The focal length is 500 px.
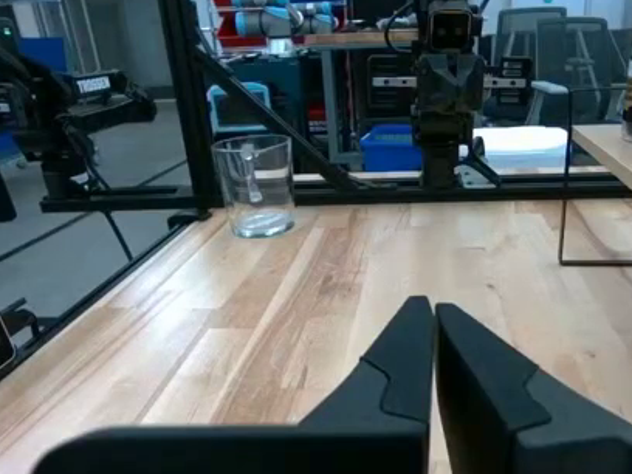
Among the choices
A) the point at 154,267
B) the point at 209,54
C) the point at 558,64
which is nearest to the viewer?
the point at 154,267

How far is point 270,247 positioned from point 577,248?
368mm

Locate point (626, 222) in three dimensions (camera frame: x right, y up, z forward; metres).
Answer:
(0.398, 0.019, 0.594)

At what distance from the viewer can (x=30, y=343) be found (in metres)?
0.482

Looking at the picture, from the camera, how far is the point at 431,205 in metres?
0.726

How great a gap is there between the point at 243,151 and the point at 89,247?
2.667 m

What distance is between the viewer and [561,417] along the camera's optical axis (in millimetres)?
56

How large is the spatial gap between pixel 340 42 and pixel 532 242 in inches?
87.01

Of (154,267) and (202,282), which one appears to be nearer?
(202,282)

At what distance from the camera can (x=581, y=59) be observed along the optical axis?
3076 millimetres

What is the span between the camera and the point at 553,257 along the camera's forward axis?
0.526 meters

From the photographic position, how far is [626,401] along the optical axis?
312mm

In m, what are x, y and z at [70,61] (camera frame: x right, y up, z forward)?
(-2.172, 1.580, 4.832)

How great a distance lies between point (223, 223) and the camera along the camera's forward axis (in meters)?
0.742

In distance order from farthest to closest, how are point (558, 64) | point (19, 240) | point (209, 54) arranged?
point (19, 240)
point (558, 64)
point (209, 54)

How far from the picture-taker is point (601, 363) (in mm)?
352

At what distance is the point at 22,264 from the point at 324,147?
5.653 ft

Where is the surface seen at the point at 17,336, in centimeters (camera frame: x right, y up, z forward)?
(-26.8, -9.1, 49.8)

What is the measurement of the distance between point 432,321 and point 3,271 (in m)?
3.165

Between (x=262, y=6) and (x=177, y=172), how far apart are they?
2168 millimetres

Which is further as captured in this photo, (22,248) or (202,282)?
(22,248)

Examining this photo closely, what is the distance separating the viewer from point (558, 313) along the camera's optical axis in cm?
42.1

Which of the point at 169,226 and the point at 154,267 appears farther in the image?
the point at 169,226
